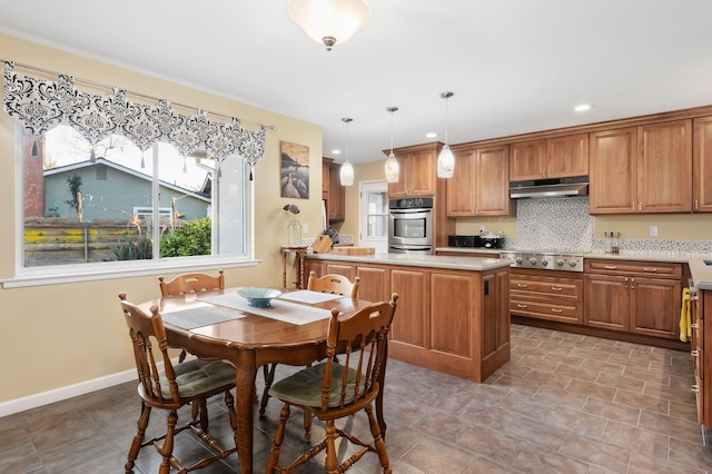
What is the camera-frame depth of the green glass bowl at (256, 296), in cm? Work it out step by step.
Opposite edges: (237, 291), (281, 293)
Actual span across the line of sight: about 25.8 cm
Span in the image = sqrt((281 - 237)^2 + (293 - 291)^2) = 44 px
Focal length: about 370 px
Distance from the camera = focal length * actual span / span in the image = 370 * 25.8 / 44 = 217.0 cm
